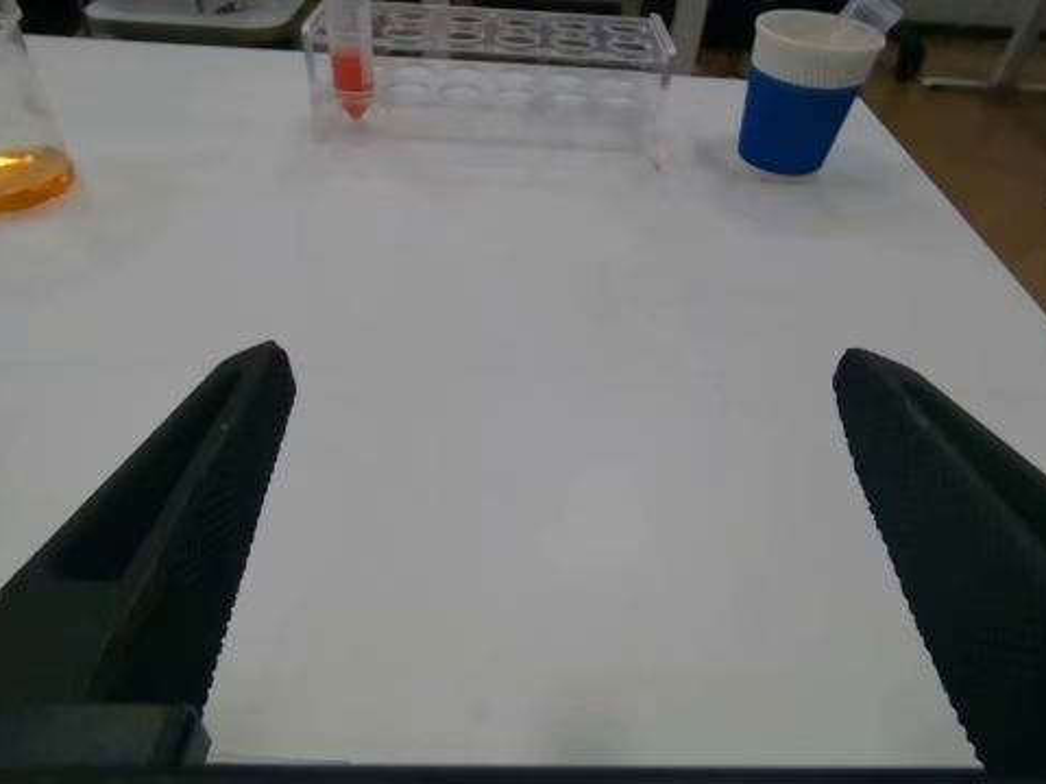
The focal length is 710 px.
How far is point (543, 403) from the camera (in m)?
0.32
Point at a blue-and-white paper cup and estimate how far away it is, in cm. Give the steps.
Location: (813, 46)
Edge pixels: (749, 86), (852, 102)
Apparent span = √((852 - 749)² + (102 - 86)²) = 104 px
True span ≈ 6.4 cm
Distance from the camera = focal length · true span / apparent span = 710 · 6.4 / 104 = 43.7 cm
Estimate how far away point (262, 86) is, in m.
0.56
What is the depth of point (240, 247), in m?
0.40
